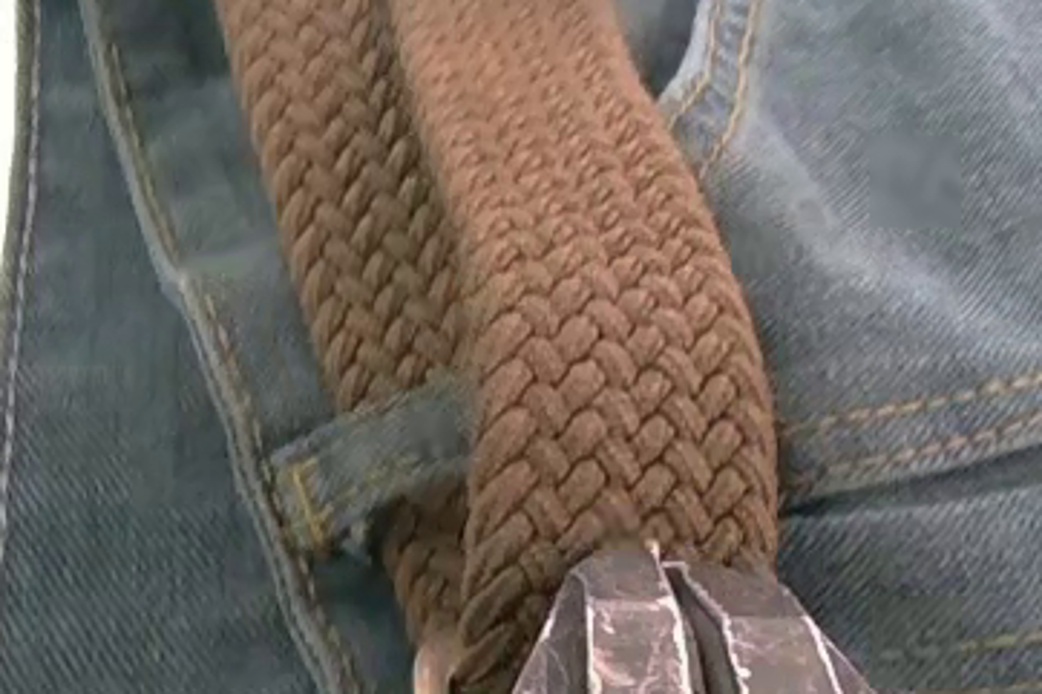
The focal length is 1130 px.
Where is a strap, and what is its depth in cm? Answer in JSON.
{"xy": [571, 277], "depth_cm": 11.2}
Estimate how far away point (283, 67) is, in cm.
13.6
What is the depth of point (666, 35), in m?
0.184
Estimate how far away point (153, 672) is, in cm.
11.8
